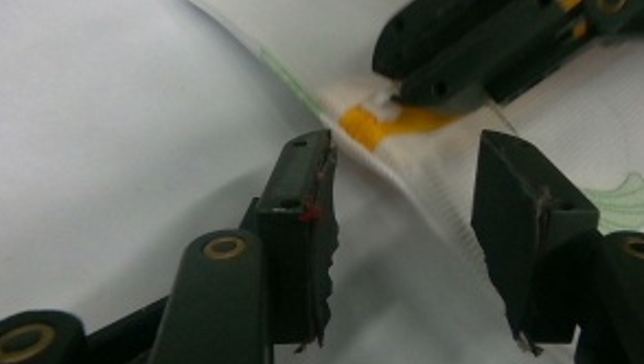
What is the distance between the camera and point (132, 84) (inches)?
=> 5.2in.
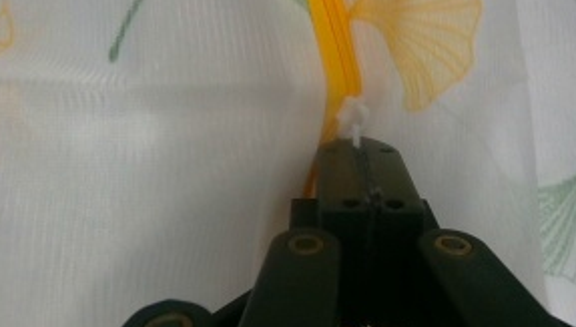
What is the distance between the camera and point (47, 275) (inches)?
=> 3.9in.
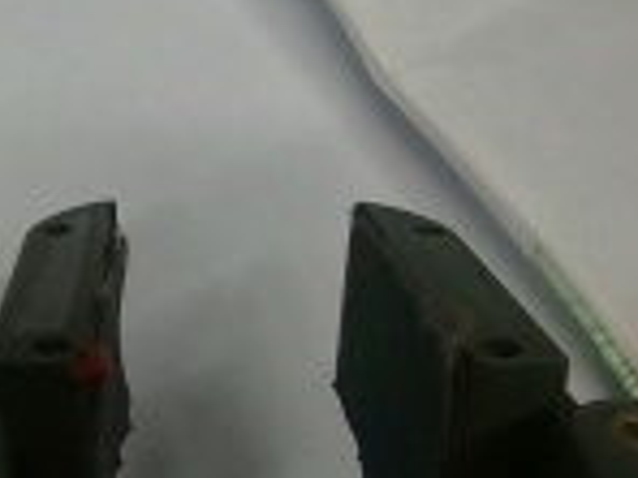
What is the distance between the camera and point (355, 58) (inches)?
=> 6.1in.
